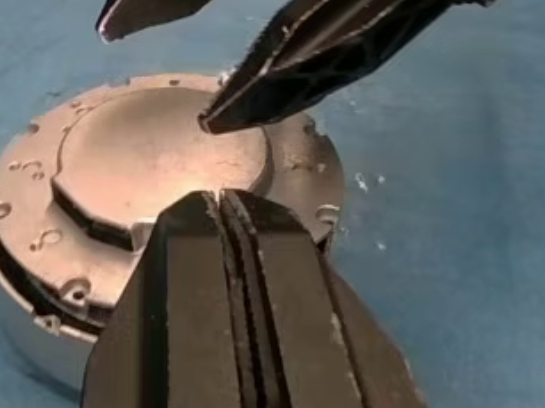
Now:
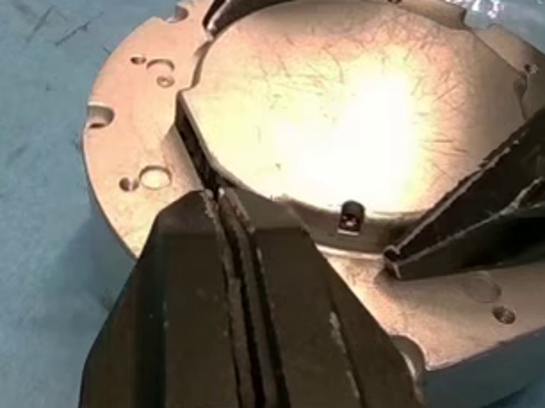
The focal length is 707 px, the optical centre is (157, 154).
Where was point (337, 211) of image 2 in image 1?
hidden
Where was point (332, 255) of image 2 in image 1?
hidden
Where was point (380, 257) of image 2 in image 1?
hidden
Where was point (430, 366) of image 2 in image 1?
hidden
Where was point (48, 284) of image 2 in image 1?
out of view
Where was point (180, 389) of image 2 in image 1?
on the gripper
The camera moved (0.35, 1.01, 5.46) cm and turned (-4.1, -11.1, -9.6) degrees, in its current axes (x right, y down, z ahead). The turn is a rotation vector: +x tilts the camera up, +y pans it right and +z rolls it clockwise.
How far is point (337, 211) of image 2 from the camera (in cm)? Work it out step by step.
In image 1: hidden, so can't triangulate
Depth ≈ 10.5 cm
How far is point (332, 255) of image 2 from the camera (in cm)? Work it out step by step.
In image 1: hidden, so can't triangulate
Depth ≈ 10.7 cm
